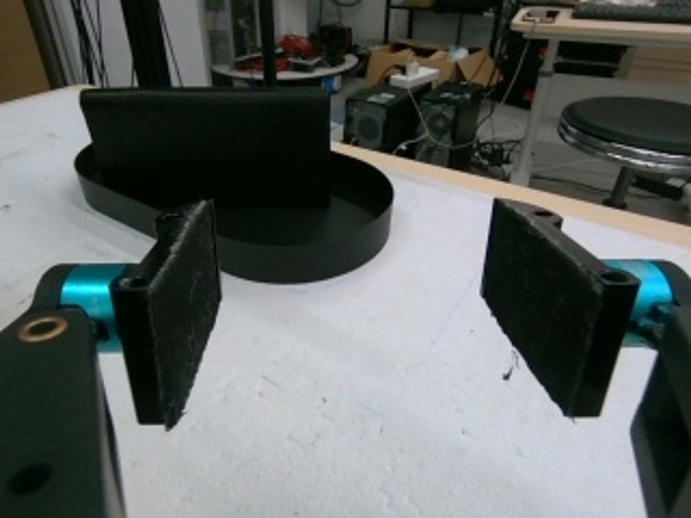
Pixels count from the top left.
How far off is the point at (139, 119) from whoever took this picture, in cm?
Approx. 34.4 centimeters.
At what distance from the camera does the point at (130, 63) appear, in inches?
Approx. 59.1 inches.
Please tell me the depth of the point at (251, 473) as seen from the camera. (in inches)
Approx. 7.8 inches.
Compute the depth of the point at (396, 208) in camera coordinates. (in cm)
Approx. 39.4 centimeters.
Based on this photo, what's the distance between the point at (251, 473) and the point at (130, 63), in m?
Approx. 1.642 meters.
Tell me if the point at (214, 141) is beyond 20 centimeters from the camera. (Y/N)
Y.
